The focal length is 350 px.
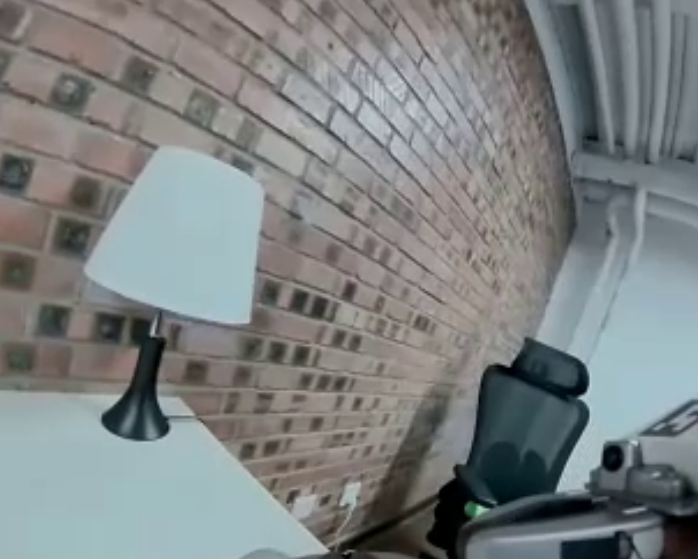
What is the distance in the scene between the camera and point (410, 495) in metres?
1.49

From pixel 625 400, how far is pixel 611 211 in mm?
1228

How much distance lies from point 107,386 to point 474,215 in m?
1.18

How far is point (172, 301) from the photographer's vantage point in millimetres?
336

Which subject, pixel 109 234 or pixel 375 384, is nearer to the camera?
pixel 109 234

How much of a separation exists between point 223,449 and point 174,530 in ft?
0.61

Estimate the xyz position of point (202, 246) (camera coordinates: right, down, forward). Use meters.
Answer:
(-0.155, -0.040, 0.362)

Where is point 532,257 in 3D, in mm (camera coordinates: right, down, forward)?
(1006, -153, 1854)

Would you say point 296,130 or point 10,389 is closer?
point 10,389

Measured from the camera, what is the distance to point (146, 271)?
33.0 centimetres

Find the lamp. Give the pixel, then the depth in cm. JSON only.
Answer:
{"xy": [176, 239], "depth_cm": 34.8}

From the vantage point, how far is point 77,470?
0.27 metres

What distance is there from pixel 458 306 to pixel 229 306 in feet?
3.49

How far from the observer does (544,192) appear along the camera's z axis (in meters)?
1.74

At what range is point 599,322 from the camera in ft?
6.72

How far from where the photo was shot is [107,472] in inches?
11.46

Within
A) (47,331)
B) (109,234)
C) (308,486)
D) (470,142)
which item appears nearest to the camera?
(109,234)

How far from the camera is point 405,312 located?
1042 millimetres
